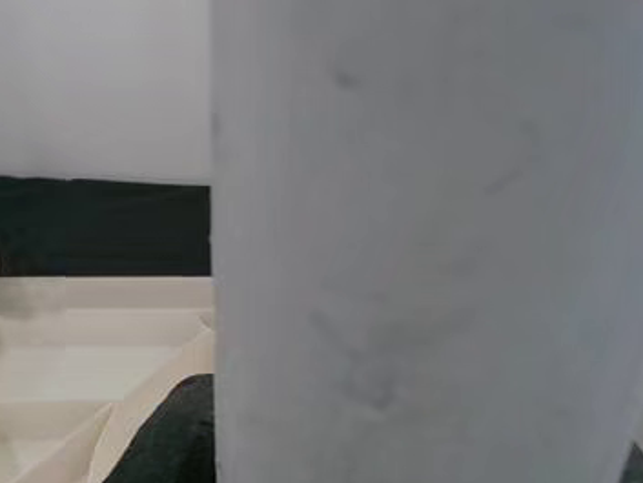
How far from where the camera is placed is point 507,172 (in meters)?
0.050

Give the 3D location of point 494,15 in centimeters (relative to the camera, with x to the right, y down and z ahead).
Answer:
(1.1, -1.4, 4.7)

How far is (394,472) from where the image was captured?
53mm

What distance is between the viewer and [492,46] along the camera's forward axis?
4.8 centimetres

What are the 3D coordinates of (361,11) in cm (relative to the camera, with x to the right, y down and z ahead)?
(0.2, -1.4, 4.8)

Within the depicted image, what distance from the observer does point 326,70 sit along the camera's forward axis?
0.163ft

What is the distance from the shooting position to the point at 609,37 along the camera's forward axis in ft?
0.157

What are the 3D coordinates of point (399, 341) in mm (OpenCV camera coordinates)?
(6, 7, 53)

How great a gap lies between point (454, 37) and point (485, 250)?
0.014 meters

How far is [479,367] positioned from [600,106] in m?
0.020

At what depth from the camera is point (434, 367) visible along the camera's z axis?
2.11 inches

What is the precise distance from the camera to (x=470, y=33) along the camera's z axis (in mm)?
47

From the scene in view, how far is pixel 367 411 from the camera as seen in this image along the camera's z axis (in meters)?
0.054

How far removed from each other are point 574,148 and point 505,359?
1.6cm

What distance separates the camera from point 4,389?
0.412 m
